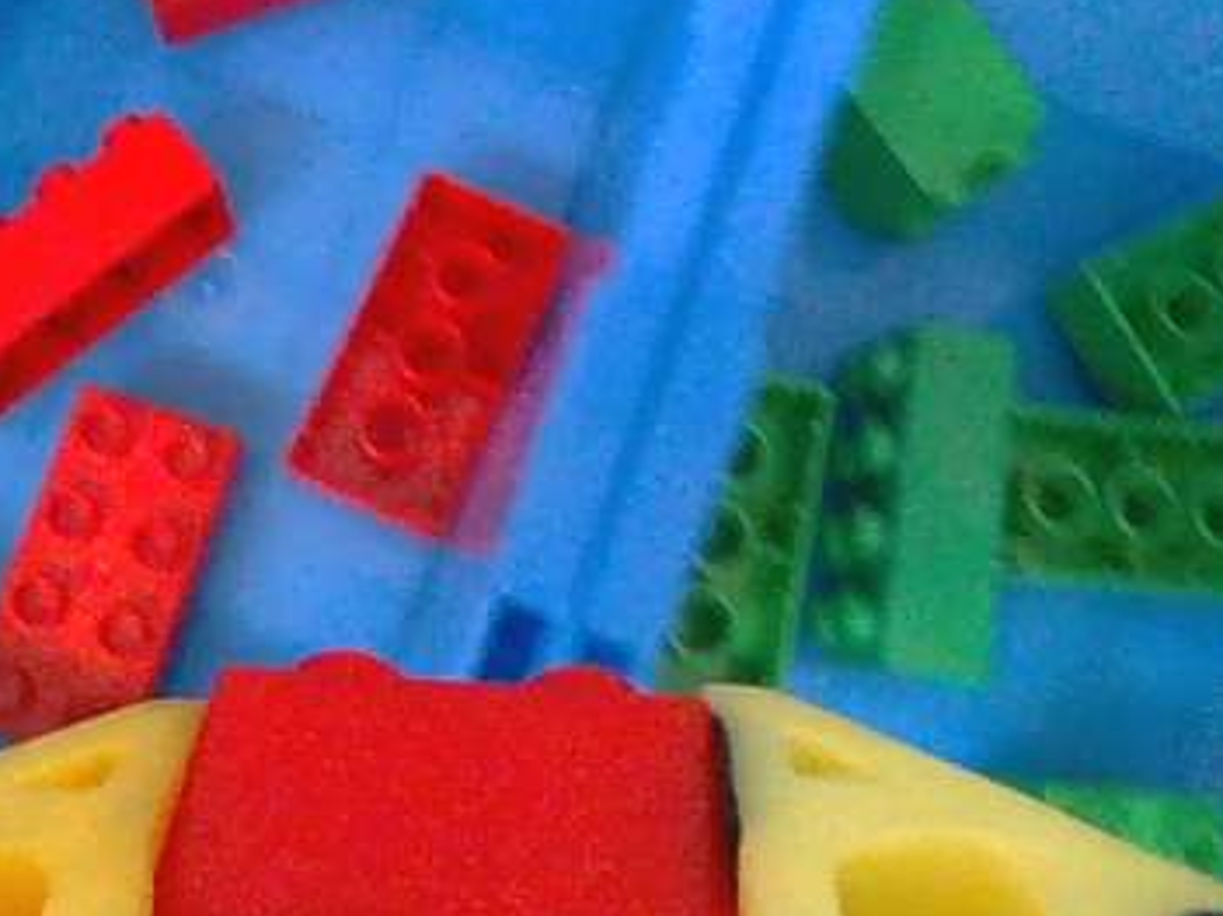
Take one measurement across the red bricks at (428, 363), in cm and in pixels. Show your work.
Actual size ≈ 6.1 cm
Endpoints: (364, 502), (501, 208)
Size in the image = √((501 - 364)² + (502 - 208)²) = 324 px
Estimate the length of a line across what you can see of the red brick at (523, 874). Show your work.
Actual size ≈ 2.9 cm
Endpoints: (158, 874), (736, 874)
Size in the image = 736 - 158 = 578 px
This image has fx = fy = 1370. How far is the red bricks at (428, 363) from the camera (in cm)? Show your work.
Distance from the camera = focal length · actual size / size in the image = 1370 · 6.1 / 324 = 25.8 cm
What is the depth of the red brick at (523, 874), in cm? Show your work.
Distance from the camera = focal length · actual size / size in the image = 1370 · 2.9 / 578 = 6.9 cm
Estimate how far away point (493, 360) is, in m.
0.258
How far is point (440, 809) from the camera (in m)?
0.070
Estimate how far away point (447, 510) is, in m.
0.251
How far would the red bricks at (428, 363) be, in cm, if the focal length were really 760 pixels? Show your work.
Distance from the camera = focal length · actual size / size in the image = 760 · 6.1 / 324 = 14.3 cm
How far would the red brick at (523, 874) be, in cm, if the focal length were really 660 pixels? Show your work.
Distance from the camera = focal length · actual size / size in the image = 660 · 2.9 / 578 = 3.3 cm
